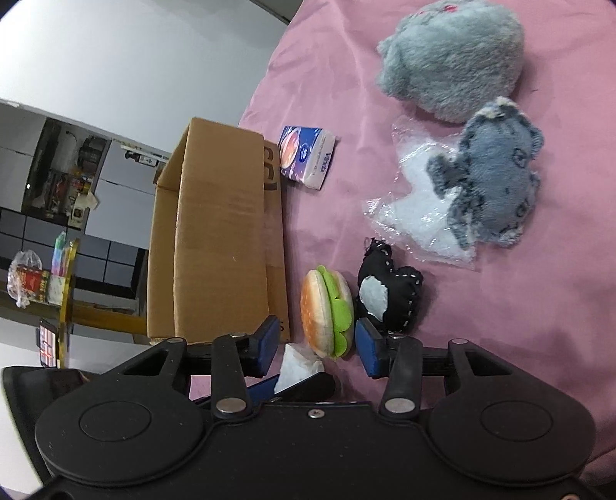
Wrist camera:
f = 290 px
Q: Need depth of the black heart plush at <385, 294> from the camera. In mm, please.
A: Approximately 153 millimetres
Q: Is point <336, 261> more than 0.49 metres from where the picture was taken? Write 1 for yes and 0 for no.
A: 0
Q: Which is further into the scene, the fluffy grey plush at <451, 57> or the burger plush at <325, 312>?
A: The burger plush
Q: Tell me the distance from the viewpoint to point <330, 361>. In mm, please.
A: Approximately 193 millimetres
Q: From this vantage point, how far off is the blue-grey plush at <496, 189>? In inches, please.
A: Approximately 3.9 inches
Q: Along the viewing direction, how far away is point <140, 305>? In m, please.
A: Approximately 2.516 metres
